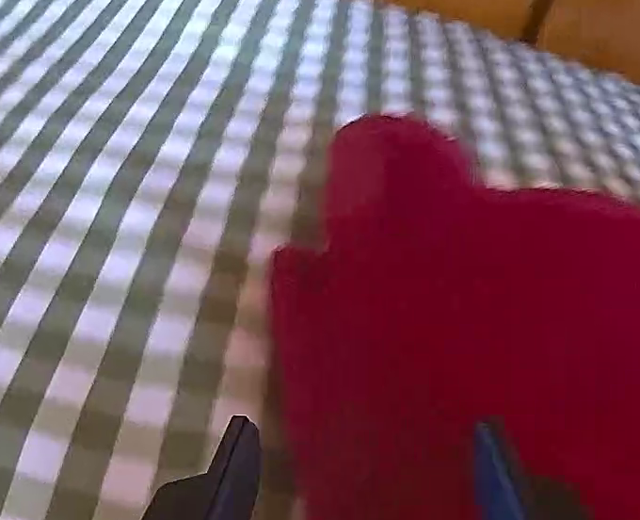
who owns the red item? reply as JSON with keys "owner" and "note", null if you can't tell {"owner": null, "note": "can't tell the owner from the photo"}
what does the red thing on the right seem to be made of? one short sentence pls It seems to be made of soft fabric.
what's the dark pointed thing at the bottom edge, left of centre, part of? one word Gripper
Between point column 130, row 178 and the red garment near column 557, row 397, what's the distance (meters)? 0.208 metres
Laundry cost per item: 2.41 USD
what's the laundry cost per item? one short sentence The laundry cost is 2.41 USD per item.
